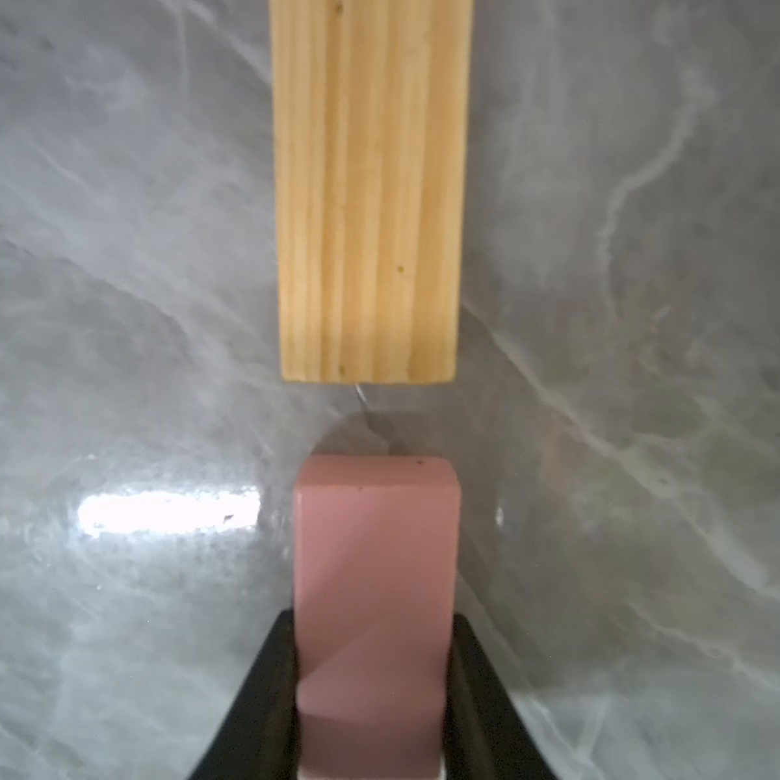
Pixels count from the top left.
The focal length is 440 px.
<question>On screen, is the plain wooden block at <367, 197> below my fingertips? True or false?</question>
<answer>False</answer>
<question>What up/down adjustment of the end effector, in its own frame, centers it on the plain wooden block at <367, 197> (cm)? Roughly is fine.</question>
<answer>Up: 8 cm</answer>
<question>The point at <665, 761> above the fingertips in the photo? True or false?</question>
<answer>False</answer>
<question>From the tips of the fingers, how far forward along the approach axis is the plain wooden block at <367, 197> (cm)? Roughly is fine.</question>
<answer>1 cm</answer>
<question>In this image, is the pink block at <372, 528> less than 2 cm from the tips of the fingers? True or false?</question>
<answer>False</answer>
